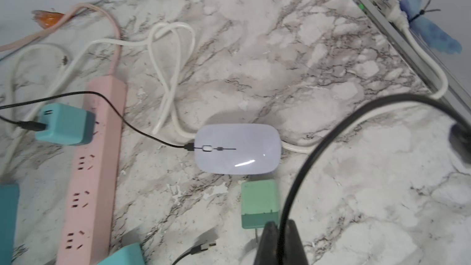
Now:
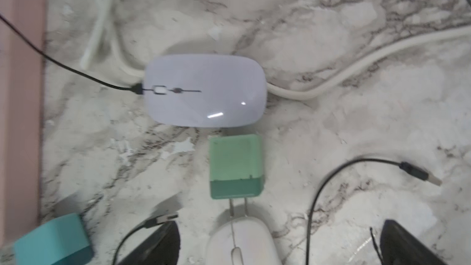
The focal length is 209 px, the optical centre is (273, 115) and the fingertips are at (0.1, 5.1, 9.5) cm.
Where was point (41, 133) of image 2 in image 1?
[116, 181]
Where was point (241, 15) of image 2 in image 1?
[262, 92]
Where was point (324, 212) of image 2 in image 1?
[327, 241]
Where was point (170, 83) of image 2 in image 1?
[215, 143]
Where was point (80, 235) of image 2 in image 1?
[141, 260]
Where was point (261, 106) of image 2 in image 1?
[277, 158]
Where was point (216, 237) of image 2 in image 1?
[244, 262]
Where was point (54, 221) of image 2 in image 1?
[124, 248]
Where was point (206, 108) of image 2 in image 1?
[237, 160]
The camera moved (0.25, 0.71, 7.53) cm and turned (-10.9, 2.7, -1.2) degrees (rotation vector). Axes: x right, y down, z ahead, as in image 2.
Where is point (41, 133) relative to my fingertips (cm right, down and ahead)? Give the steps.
Match in image 1: (116, 181)
Lens distortion: small
Corrected for the turn = (116, 181) rotated by (10.9, -2.7, 1.2) degrees = (106, 138)
Shift in x = 106 - 41 = 65 px
Pixels from centre = 106 - 273 = -167 px
Depth = (focal length * move right - pixels from centre * move ahead) / shift = (209 * 0.25 - (-167) * 7.53) / 65 = (52.25 - (-1257.51)) / 65 = 1309.76 / 65 = 20.2 cm
Right of the camera: about -22.6 cm
Down from the camera: about 1.6 cm
Offset = (right, down, depth) - fingertips = (-22.6, 1.6, 20.2) - (0.1, 5.1, 9.5) = (-22.7, -3.5, 10.7) cm
Between the fingers? no
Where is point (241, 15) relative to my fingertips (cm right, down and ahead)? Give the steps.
Match in image 1: (262, 92)
Lens distortion: small, but non-square pixels can throw off triangulation
Depth by eye: about 20.3 cm
Right of the camera: about -3.1 cm
Down from the camera: about -9.2 cm
Offset = (right, down, depth) - fingertips = (-3.1, -9.2, 20.3) - (0.1, 5.1, 9.5) = (-3.2, -14.3, 10.8) cm
Between the fingers? no
